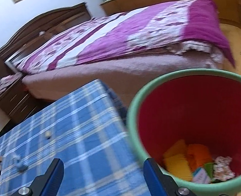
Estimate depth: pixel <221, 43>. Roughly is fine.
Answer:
0.48 metres
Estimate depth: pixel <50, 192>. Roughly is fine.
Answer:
0.08 metres
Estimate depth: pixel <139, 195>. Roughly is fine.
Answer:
0.17 metres
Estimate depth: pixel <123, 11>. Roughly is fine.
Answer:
2.92 metres
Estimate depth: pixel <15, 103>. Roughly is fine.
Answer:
1.49 metres
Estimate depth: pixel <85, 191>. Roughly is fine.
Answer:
0.20 metres
